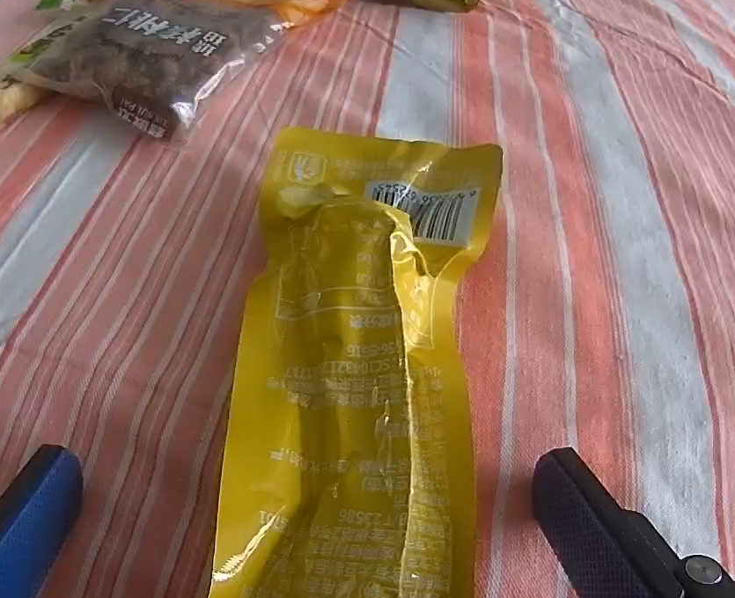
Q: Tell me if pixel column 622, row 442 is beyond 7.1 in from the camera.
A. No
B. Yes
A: A. No
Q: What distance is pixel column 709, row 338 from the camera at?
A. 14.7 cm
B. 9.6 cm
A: A. 14.7 cm
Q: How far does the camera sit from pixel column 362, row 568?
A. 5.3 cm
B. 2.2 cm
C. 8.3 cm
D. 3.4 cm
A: C. 8.3 cm
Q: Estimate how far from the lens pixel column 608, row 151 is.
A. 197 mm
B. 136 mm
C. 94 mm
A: A. 197 mm
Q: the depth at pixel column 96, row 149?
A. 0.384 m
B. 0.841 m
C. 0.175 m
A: C. 0.175 m
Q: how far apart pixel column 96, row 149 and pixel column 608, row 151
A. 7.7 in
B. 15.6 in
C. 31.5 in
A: A. 7.7 in
